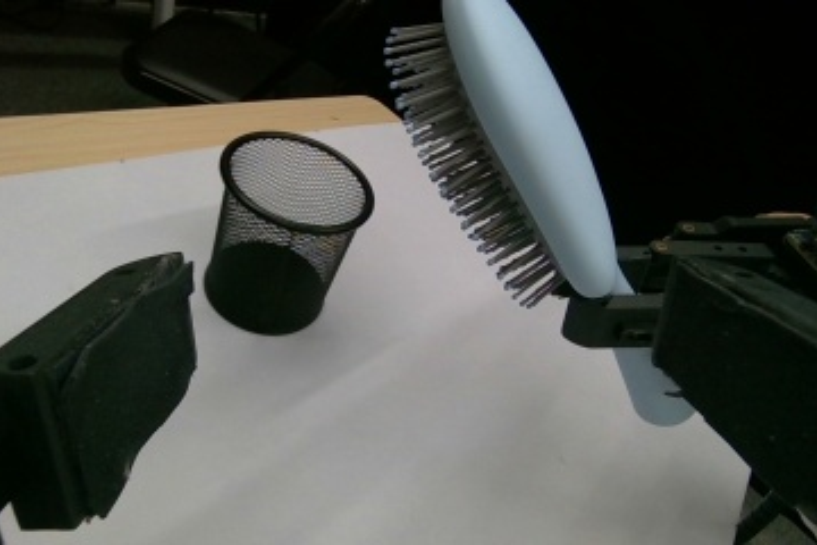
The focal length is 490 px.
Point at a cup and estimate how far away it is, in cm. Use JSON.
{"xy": [298, 198], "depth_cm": 33.9}
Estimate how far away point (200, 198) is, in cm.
38.5
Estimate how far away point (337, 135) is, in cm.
53.7
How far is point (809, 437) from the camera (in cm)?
6.4
